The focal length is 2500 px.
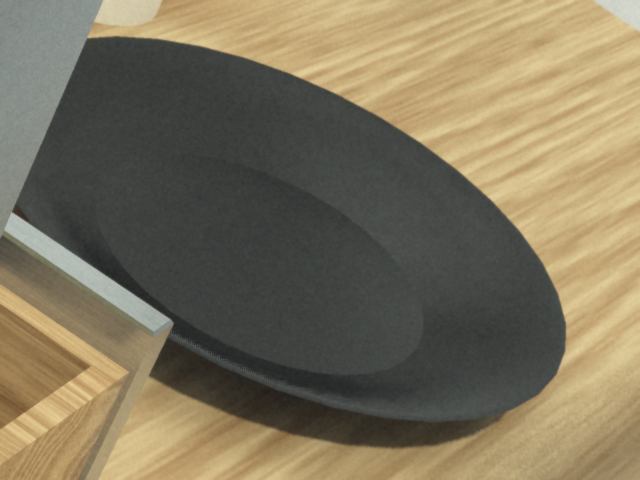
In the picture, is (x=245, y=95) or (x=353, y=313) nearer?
(x=353, y=313)

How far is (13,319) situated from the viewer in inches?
26.88

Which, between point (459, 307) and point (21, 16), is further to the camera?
point (459, 307)

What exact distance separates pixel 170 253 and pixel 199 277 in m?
0.014

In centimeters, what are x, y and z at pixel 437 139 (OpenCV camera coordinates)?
(5.0, -4.3, 106.0)

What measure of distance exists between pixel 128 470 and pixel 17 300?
0.345ft

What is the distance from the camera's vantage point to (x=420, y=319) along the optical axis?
91.9 centimetres

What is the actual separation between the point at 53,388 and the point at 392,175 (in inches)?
12.55

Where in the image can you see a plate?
[293,235]

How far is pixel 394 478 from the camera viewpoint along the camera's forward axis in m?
0.833

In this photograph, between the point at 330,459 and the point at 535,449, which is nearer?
the point at 330,459

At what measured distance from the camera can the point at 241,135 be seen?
96.9 cm

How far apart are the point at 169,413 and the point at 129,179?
0.133 m

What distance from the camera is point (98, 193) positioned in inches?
35.32

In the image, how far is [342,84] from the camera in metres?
1.066

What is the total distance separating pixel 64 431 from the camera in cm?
65.9

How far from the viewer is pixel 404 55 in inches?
43.99

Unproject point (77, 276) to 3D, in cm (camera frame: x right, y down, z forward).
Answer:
(-6.6, 1.0, 68.2)
